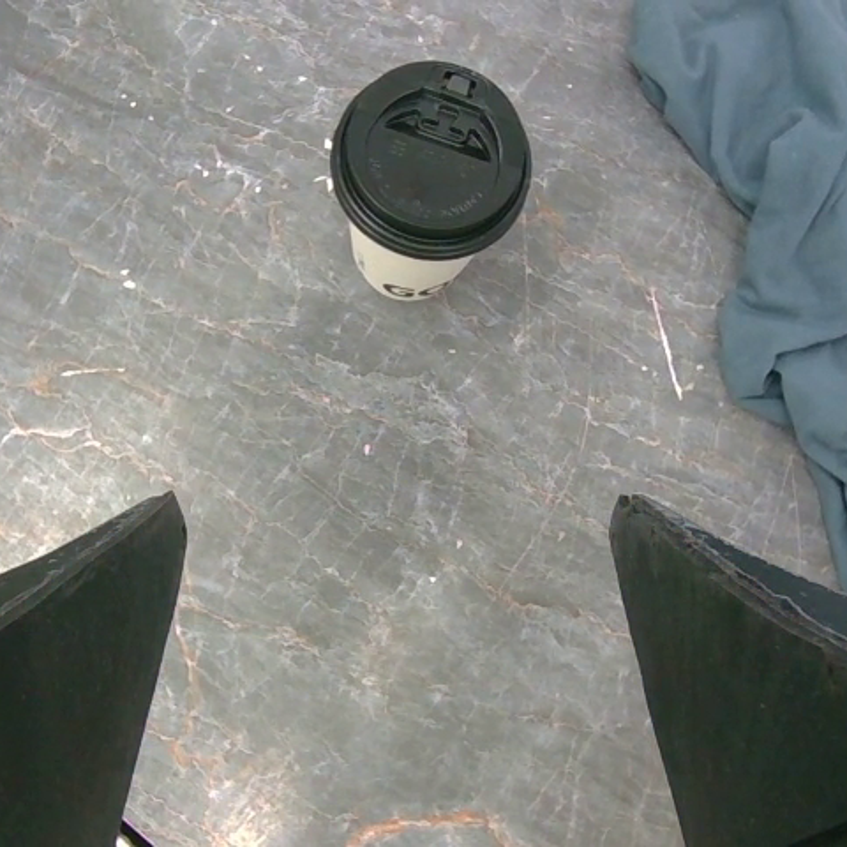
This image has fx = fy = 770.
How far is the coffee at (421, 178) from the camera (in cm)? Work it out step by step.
True span: about 8.7 cm
Edges: (341, 205), (528, 143)
Span in the image = sqrt((528 - 341)^2 + (205 - 143)^2) = 197 px
Depth = focal length * true span / span in the image = 770 * 8.7 / 197 = 34.0 cm
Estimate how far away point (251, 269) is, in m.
0.436
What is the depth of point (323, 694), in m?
0.401
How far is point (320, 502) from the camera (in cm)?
41.7
